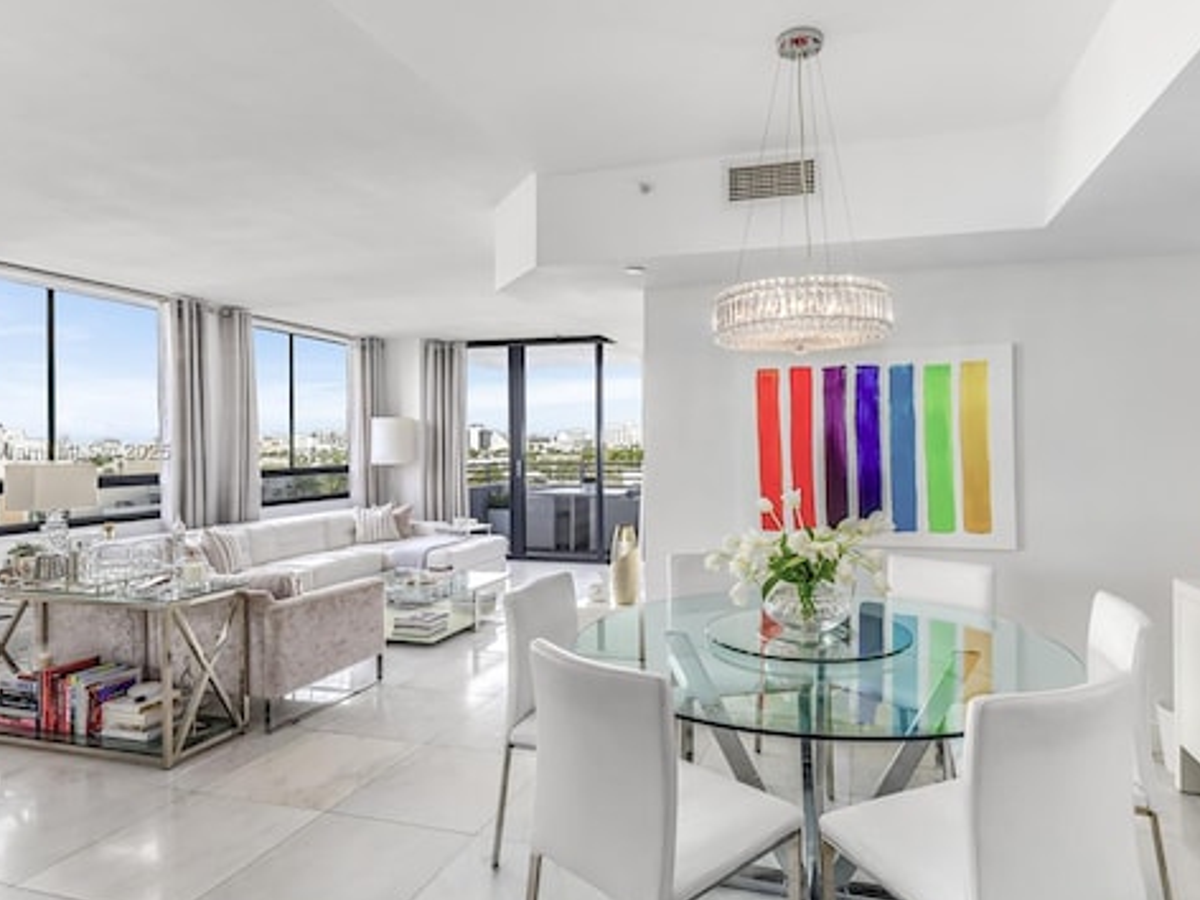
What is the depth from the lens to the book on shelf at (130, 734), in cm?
330.7
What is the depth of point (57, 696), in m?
3.436
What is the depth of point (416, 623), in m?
5.230
